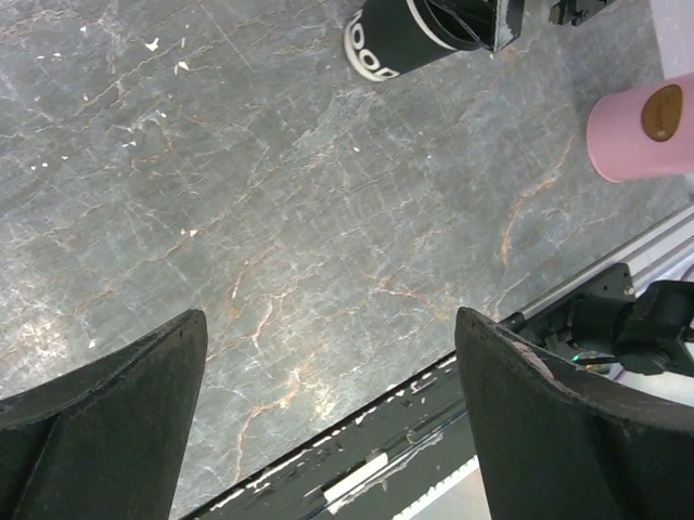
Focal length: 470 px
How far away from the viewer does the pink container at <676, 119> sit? That's 47 centimetres.
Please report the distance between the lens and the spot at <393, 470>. Somewhere near 46 centimetres.
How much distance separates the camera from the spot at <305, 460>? I'd say 42 centimetres.
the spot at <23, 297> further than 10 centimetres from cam yes
